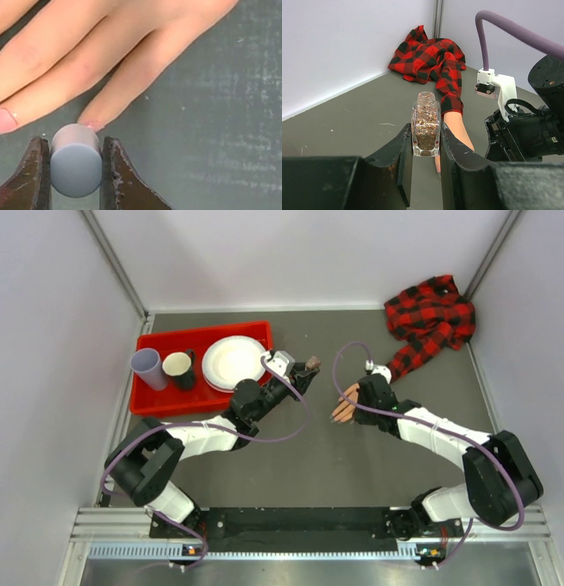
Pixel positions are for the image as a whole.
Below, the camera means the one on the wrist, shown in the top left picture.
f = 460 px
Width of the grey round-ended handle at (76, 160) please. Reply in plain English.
Best guess: 0.6in.
